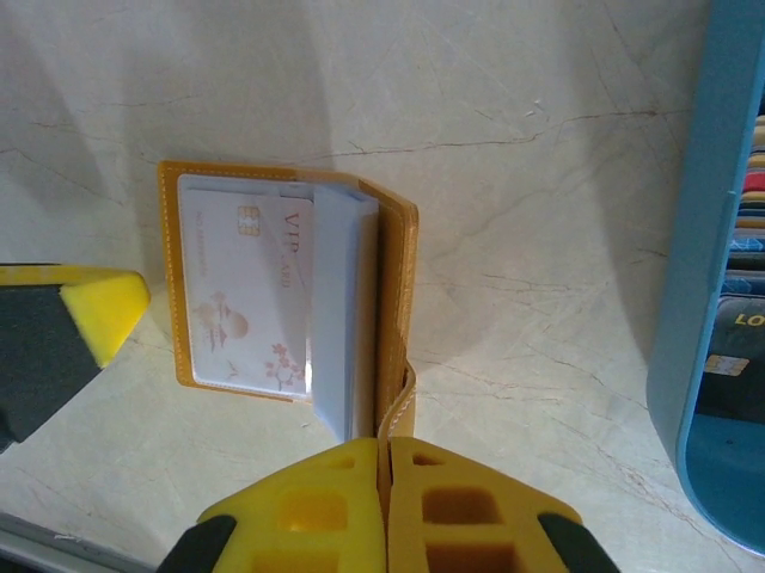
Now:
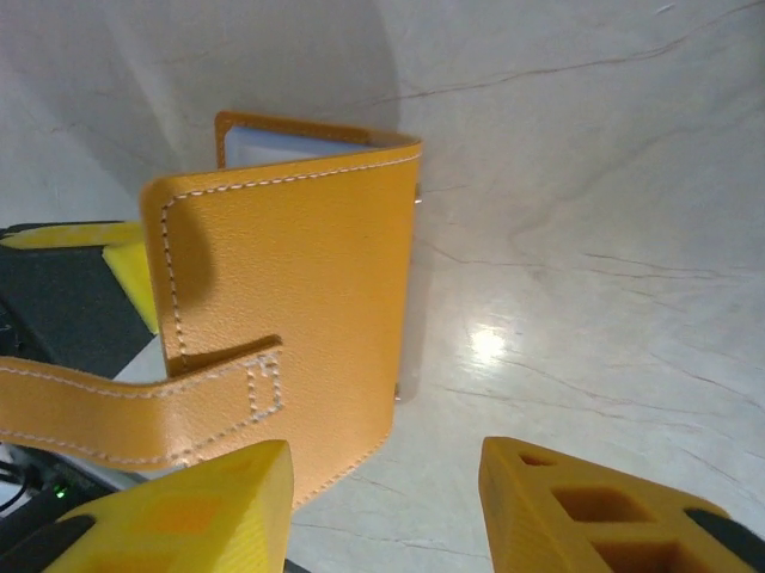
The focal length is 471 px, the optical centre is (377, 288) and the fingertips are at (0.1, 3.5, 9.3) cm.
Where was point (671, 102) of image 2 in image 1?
[536, 172]
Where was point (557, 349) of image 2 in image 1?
[464, 348]
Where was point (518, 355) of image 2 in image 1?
[435, 355]
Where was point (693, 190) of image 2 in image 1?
[552, 231]
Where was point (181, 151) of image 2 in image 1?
[132, 183]
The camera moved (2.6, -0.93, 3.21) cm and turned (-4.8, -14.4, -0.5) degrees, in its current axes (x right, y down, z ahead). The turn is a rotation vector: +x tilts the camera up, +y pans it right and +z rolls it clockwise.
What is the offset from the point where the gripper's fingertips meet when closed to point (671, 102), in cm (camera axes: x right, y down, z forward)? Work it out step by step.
Same point in image 1: (536, 172)
Lens distortion: small
Without the rotation = (536, 172) rotated by (4.8, 14.4, 0.5) degrees = (692, 113)
Shift in x = 692 - 671 = 21 px
Pixels from centre = 692 - 377 = 315 px
Depth = (focal length · move right - pixels from centre · move ahead) / shift = (471 · 2.6 - 315 · 3.21) / 21 = (1224.6 - 1011.15) / 21 = 213.45 / 21 = 10.2 cm
Right of the camera = (x - centre x) · depth / focal length = (671 - 377) · 10.2 / 471 = 6.4 cm
Down from the camera = (y - centre y) · depth / focal length = (102 - 288) · 10.2 / 471 = -4.0 cm
From the fingertips = (right, down, depth) - fingertips = (6.4, -4.0, 10.2) - (0.1, 3.5, 9.3) = (6.3, -7.5, 0.9) cm
If I closed now, would that point be between the fingertips? no
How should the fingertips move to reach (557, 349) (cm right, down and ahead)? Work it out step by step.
Same point in image 1: (464, 348)
Lens distortion: small
Without the rotation = (464, 348) rotated by (4.8, 14.4, 0.5) degrees = (594, 313)
Shift in x = 594 - 557 = 37 px
Pixels from centre = 594 - 377 = 217 px
Depth = (focal length · move right - pixels from centre · move ahead) / shift = (471 · 2.6 - 217 · 3.21) / 37 = (1224.6 - 696.57) / 37 = 528.03 / 37 = 14.3 cm
Right of the camera = (x - centre x) · depth / focal length = (557 - 377) · 14.3 / 471 = 5.5 cm
Down from the camera = (y - centre y) · depth / focal length = (349 - 288) · 14.3 / 471 = 1.9 cm
From the fingertips = (right, down, depth) - fingertips = (5.5, 1.9, 14.3) - (0.1, 3.5, 9.3) = (5.4, -1.6, 5.0) cm
If I closed now, would that point be between the fingertips? no
